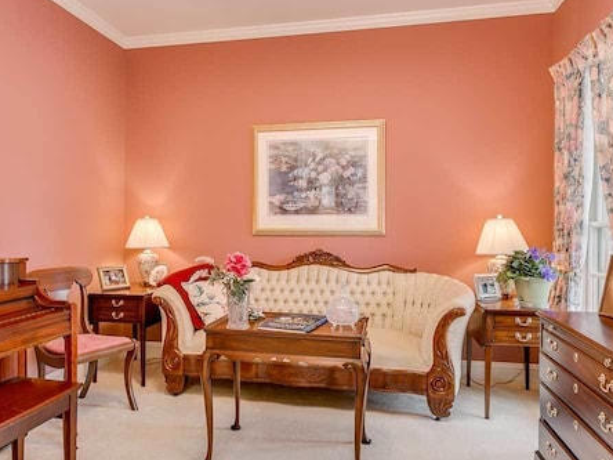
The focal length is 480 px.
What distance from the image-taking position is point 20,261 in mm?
2513

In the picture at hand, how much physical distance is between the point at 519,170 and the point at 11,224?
4.09m

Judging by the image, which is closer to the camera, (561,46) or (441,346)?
(441,346)

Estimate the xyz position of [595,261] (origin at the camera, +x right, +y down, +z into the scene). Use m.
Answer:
(2.08, 0.23, 3.61)

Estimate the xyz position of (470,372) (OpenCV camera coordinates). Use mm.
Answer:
(1346, 1179, 4066)

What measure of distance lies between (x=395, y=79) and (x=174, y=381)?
127 inches

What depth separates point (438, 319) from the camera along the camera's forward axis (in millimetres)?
3289

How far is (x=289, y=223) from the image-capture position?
453cm

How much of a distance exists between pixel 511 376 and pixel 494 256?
1025 mm

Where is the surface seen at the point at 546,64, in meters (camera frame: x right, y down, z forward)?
(2.02, -1.40, 4.19)

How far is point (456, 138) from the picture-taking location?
433 cm

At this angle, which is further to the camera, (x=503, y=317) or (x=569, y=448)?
(x=503, y=317)

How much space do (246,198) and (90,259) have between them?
154 centimetres

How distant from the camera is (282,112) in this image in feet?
15.0

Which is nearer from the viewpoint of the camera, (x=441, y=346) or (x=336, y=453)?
(x=336, y=453)

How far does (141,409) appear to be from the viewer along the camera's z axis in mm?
3332

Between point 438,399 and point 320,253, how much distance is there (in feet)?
5.33

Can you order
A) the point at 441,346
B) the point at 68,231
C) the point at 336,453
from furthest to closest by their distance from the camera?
the point at 68,231 > the point at 441,346 > the point at 336,453

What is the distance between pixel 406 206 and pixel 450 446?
211 centimetres

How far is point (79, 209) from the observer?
4.07 meters

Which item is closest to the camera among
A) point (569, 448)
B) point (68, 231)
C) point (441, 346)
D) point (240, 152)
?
point (569, 448)

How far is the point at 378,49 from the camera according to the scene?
174 inches

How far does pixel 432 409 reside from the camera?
331 centimetres
